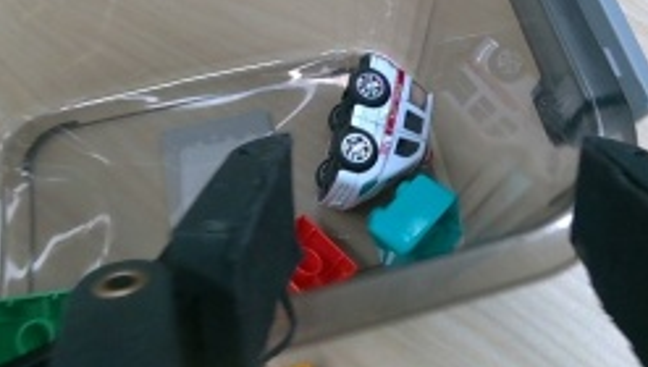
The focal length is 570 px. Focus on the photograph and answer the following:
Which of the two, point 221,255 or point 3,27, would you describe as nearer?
point 221,255

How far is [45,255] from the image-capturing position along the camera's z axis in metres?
0.262

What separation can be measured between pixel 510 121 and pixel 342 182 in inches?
2.72

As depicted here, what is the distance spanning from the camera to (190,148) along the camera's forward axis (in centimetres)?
27.3

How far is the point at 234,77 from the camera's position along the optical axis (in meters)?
0.284

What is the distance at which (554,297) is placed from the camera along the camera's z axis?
0.241m

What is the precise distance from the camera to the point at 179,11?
0.302m

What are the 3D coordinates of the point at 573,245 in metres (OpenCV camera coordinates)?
(0.054, 0.013, 0.119)

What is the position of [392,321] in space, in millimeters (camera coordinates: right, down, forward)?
(14, 28, 119)

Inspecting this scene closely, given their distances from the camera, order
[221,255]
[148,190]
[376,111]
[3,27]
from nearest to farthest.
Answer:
[221,255] < [376,111] < [148,190] < [3,27]

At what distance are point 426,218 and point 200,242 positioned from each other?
0.151 metres

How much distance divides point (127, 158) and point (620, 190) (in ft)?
0.774

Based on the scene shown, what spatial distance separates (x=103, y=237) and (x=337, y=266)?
0.107 m

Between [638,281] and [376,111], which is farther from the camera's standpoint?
[376,111]

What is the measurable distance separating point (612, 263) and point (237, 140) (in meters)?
0.210

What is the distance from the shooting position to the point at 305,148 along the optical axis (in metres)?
0.270

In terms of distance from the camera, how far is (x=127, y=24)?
0.989 feet

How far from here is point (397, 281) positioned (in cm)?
11.8

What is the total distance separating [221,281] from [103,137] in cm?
22.7

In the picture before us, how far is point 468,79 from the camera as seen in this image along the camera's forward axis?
0.212 metres

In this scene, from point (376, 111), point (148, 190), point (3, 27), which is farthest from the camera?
point (3, 27)

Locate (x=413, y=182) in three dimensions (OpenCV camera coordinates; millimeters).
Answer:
(36, -1, 225)

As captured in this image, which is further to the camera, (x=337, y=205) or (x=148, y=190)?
(x=148, y=190)
